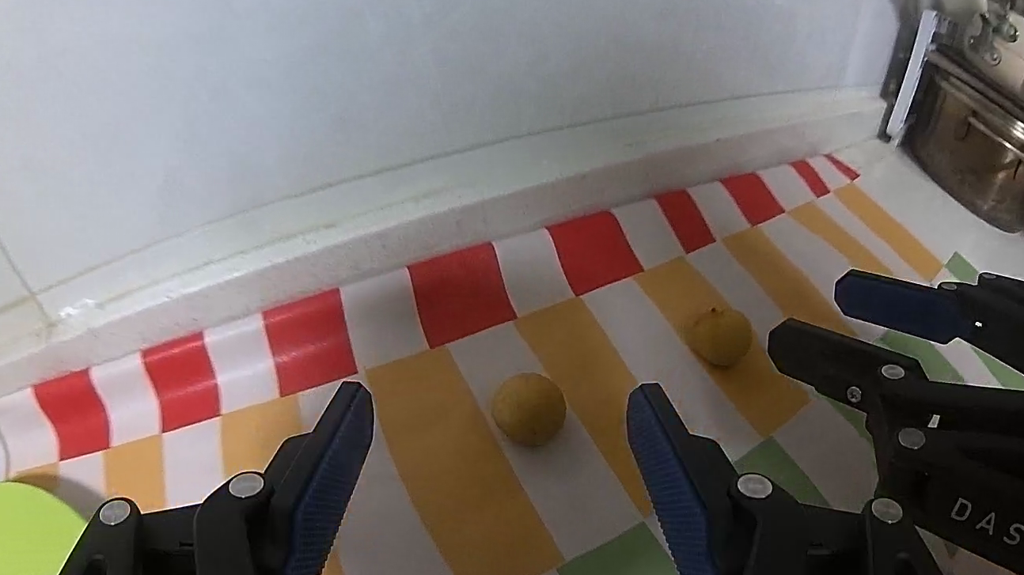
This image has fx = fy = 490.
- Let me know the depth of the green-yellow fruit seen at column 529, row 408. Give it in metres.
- 0.169 metres.
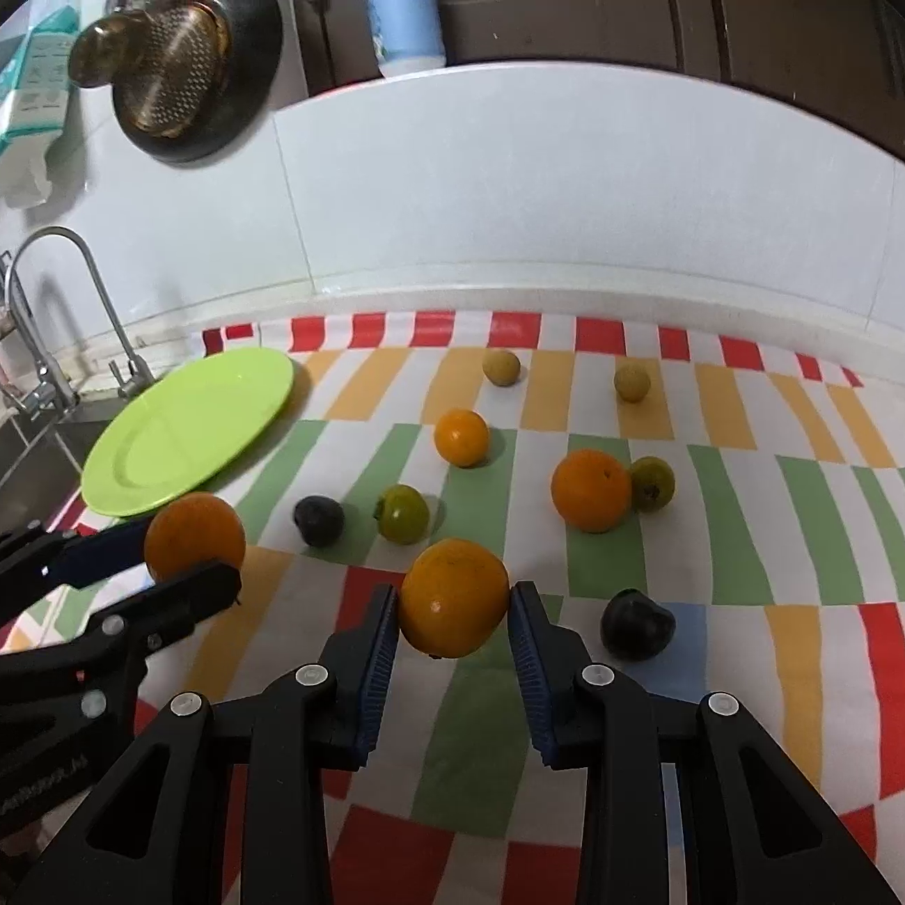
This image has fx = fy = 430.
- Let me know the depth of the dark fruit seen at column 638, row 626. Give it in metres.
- 0.146 metres.
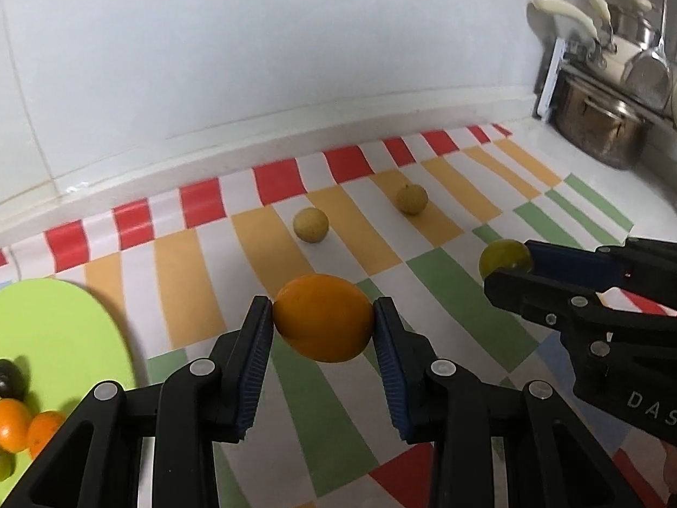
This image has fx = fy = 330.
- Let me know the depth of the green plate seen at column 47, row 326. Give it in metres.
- 0.168 metres.
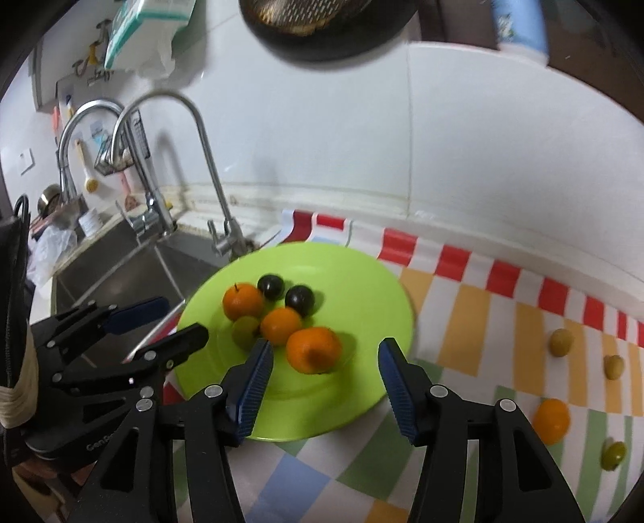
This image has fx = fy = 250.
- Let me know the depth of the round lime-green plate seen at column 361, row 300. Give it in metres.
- 0.228 metres.
